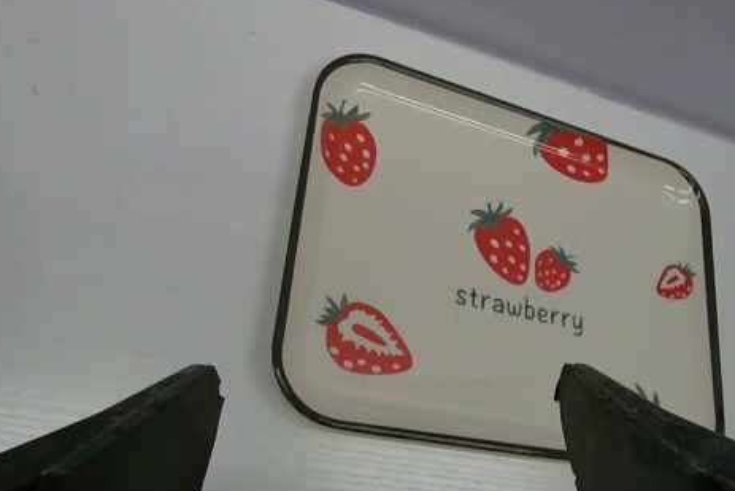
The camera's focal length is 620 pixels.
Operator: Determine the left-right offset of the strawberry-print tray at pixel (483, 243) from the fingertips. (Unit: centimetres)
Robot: 5.9cm right
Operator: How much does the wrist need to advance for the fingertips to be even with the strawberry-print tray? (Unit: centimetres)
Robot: ~24.1cm
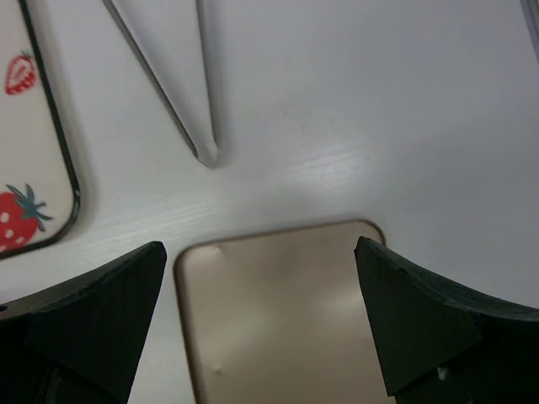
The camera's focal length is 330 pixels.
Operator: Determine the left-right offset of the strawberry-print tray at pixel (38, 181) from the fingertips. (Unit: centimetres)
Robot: 20.7cm left
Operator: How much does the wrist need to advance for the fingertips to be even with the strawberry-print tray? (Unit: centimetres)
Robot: ~12.9cm
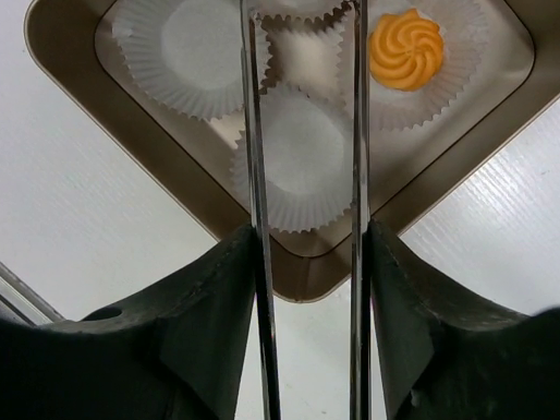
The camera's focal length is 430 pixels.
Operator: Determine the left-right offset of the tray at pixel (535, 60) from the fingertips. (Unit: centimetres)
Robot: 11.8cm right
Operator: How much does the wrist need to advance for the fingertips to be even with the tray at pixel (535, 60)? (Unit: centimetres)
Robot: ~11.4cm
